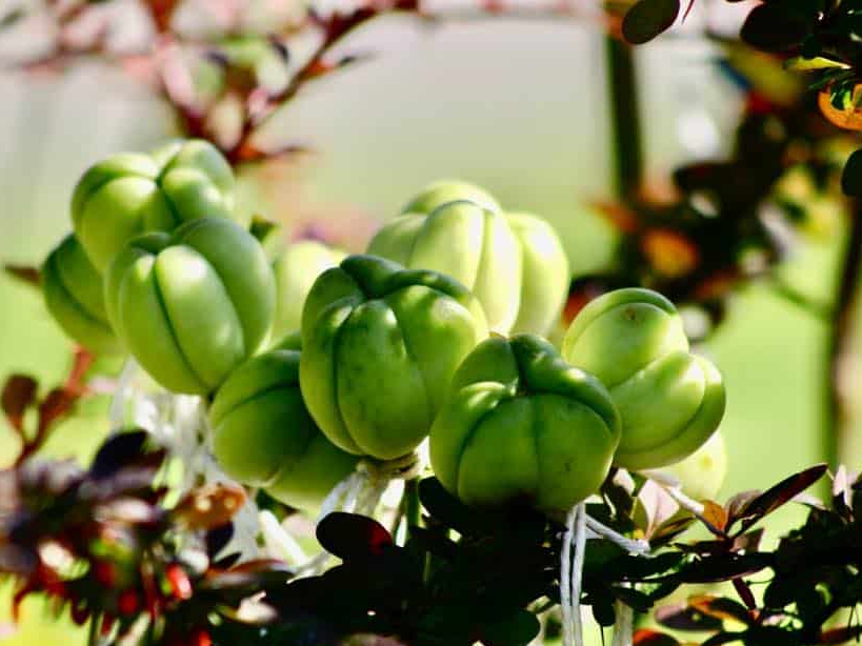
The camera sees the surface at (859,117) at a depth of 13.9 inches.
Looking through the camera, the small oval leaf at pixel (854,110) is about 13.9 inches away.
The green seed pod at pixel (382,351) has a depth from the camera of 13.8 inches.
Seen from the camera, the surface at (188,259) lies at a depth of 15.0 inches.
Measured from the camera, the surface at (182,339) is 15.1 inches away.
